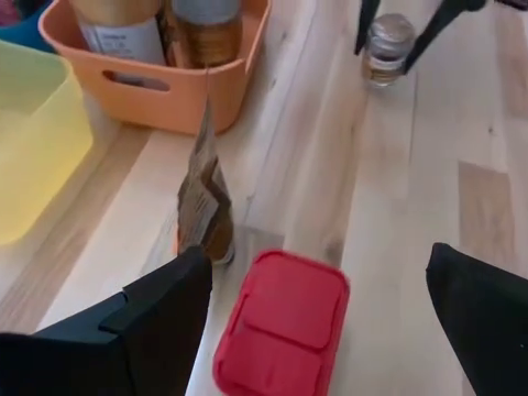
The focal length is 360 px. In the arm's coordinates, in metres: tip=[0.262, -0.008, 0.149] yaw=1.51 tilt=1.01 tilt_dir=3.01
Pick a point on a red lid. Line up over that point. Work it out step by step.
Red lid: at (278, 342)
Spot straight below the gripper: (295, 324)
Error right in the image ~ -0.008 m
Error up in the image ~ -0.007 m
Image right, in the arm's axes = (cos(yaw), sin(yaw)) = (cos(1.51), sin(1.51)) = (0.061, 0.998)
Image up, in the arm's axes = (-sin(yaw), cos(yaw)) = (-0.998, 0.061)
Move = error right * image right + error up * image up = -0.008 * (0.061, 0.998) + (-0.007) * (-0.998, 0.061) = (0.006, -0.008) m
New position = tip + move = (0.262, -0.008) + (0.006, -0.008) = (0.268, -0.016) m
Length of the move = sqrt(0.006**2 + (-0.008)**2) = 0.010 m
Lined up before moving (within 0.02 m)? 0.010 < 0.02, so yes
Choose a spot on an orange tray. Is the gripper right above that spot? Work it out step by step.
Orange tray: at (168, 109)
Spot straight below the gripper: (295, 324)
Error right in the image ~ -0.090 m
Error up in the image ~ 0.170 m
Image right, in the arm's axes = (cos(yaw), sin(yaw)) = (cos(1.51), sin(1.51)) = (0.061, 0.998)
Image up, in the arm's axes = (-sin(yaw), cos(yaw)) = (-0.998, 0.061)
Move = error right * image right + error up * image up = -0.090 * (0.061, 0.998) + 0.170 * (-0.998, 0.061) = (-0.175, -0.079) m
New position = tip + move = (0.262, -0.008) + (-0.175, -0.079) = (0.087, -0.087) m
Length of the move = sqrt((-0.175)**2 + (-0.079)**2) = 0.192 m
Lined up (within 0.02 m)? 0.192 >= 0.02, so no
